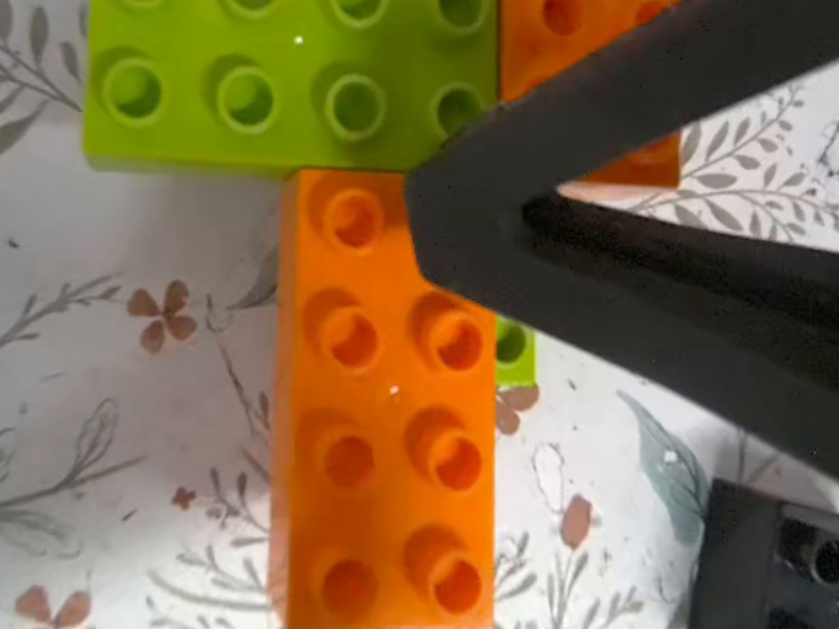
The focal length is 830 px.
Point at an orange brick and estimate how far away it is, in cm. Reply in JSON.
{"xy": [385, 361], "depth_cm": 12.2}
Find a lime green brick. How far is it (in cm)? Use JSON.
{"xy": [269, 58], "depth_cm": 12.5}
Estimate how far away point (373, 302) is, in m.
0.123
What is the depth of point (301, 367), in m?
0.120
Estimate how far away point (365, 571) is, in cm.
11.9
